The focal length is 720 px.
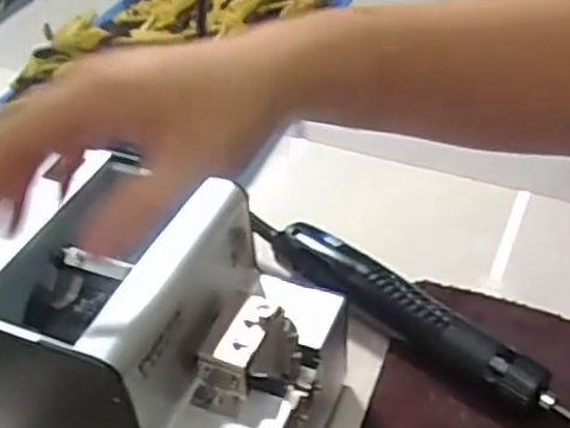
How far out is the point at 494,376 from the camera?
413 millimetres

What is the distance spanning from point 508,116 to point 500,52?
0.108 feet

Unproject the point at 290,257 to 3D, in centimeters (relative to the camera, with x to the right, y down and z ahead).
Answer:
(0.4, 3.0, 50.1)

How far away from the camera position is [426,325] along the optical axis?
17.43 inches

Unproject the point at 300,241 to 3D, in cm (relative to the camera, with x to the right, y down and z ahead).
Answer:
(1.1, 1.9, 49.9)

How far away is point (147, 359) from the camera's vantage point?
0.32 meters

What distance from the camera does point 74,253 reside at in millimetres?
370

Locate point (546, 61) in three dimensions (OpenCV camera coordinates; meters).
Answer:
(0.126, -0.073, 0.343)

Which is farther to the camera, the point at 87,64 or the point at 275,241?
the point at 275,241

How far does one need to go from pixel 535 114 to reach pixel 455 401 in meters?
0.18

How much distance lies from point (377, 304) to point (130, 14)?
394mm

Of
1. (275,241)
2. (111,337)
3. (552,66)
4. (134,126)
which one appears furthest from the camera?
(275,241)

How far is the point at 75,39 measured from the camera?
60.7 centimetres

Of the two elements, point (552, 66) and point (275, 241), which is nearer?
point (552, 66)

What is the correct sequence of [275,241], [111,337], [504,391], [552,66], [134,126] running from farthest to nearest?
[275,241]
[504,391]
[552,66]
[111,337]
[134,126]

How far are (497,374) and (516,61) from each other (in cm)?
18.0

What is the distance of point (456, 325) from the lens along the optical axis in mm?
436

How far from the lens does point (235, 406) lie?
35.7 cm

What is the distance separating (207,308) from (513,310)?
222mm

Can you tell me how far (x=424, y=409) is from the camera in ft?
1.41

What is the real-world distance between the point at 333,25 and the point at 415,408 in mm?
244

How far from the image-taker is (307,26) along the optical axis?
0.28m
